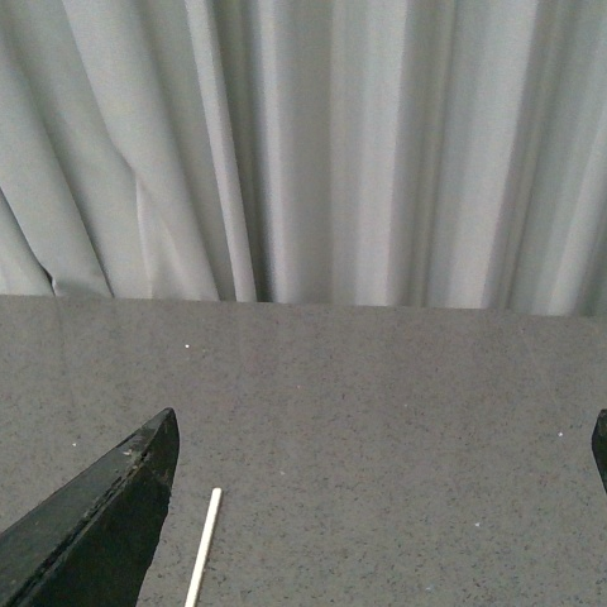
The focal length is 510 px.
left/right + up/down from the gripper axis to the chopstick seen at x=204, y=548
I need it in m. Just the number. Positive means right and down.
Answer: (-0.108, 0.279)
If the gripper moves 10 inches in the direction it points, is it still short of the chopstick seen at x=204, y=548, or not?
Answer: No.
